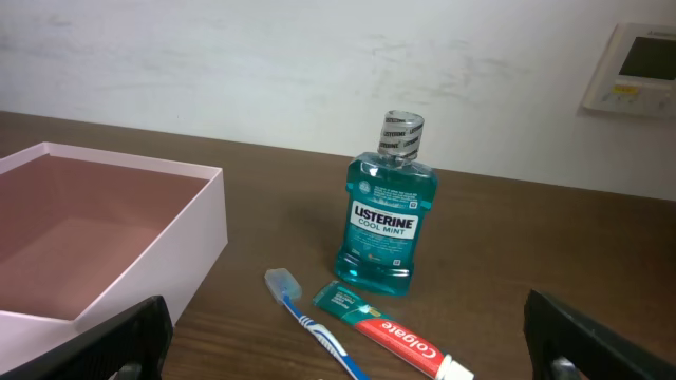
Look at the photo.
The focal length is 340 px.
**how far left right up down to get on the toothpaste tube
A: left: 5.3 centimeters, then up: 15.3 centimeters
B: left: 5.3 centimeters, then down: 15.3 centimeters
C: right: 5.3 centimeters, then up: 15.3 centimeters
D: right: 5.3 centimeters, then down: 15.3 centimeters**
D

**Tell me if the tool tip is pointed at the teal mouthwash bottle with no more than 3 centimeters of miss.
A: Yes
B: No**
B

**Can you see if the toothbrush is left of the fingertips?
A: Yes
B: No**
A

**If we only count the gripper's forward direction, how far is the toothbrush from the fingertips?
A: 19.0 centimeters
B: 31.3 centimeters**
A

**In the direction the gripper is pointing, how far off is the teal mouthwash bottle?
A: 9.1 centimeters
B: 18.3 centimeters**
B

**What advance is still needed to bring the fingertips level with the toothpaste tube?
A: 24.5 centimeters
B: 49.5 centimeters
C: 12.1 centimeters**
C

